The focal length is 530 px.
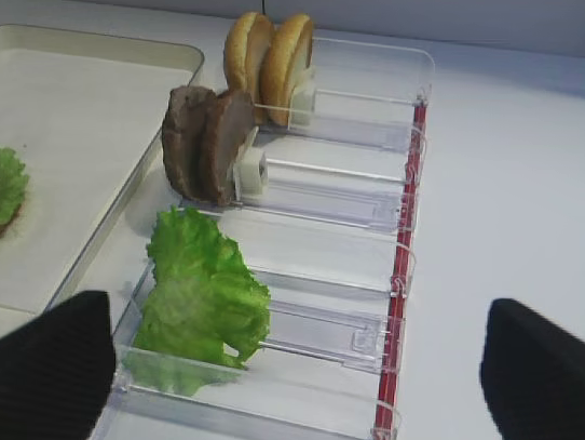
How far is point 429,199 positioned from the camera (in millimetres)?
442

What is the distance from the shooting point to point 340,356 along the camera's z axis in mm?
350

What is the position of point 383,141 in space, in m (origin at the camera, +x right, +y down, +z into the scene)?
(0.086, -0.074, 0.491)

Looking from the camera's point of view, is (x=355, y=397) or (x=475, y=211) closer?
(x=355, y=397)

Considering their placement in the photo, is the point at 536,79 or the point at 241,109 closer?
the point at 241,109

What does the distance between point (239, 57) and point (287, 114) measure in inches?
2.63

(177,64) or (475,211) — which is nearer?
(475,211)

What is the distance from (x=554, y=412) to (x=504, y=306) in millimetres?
25

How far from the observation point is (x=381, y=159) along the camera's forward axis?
0.47 meters

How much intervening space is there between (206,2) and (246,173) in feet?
1.07

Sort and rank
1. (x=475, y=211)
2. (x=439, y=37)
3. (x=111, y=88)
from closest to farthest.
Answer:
(x=475, y=211)
(x=111, y=88)
(x=439, y=37)

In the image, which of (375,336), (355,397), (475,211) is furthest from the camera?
(475,211)

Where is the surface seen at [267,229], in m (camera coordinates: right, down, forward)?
(-0.020, 0.008, 0.423)

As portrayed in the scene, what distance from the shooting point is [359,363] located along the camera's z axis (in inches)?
13.62

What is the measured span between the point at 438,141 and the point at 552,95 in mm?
145

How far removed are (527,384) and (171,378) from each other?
271 mm

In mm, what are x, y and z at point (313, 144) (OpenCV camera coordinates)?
(20, -71, 490)

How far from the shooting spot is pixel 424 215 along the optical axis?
1.410 ft

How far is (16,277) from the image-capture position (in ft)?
1.29

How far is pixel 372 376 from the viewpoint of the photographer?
34.1 cm

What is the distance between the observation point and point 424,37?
0.61 m

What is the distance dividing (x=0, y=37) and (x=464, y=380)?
0.59 m

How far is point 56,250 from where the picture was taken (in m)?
0.41
